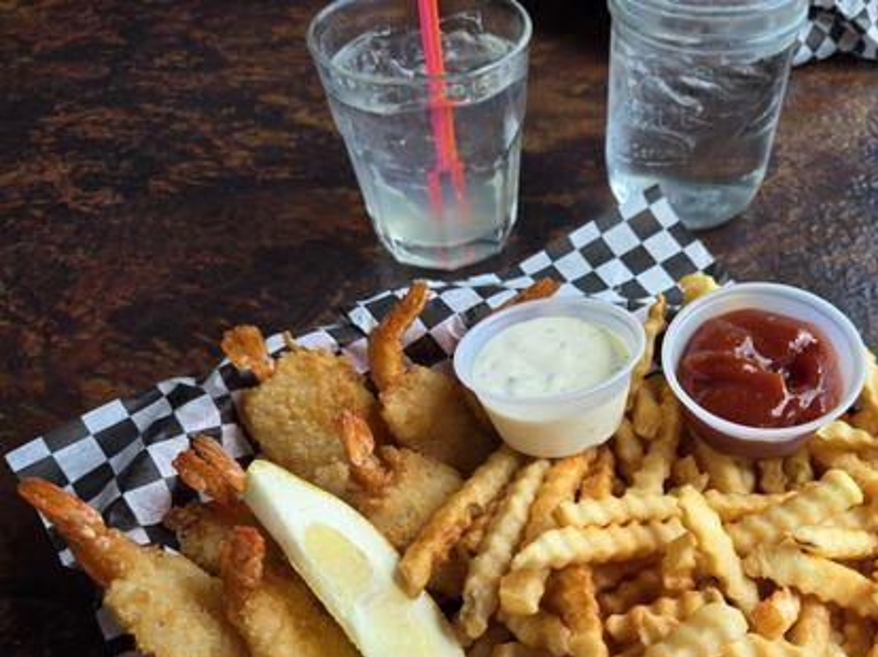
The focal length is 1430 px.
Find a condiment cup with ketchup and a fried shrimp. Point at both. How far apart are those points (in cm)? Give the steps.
Condiment cup with ketchup: at (762, 367), depth ≈ 41.5 cm
Fried shrimp: at (157, 602), depth ≈ 37.5 cm
Difference in the image plane ≈ 17.5 cm
Depth difference = 41.5 − 37.5 = 4.0 cm
Total distance = √(difference in the image plane² + depth difference²) = √(17.5² + 4.0²) = 18.0 cm
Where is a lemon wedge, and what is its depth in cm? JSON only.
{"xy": [372, 607], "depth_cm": 37.6}
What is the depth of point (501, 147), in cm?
50.1
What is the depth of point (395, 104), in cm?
46.8
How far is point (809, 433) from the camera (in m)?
0.405
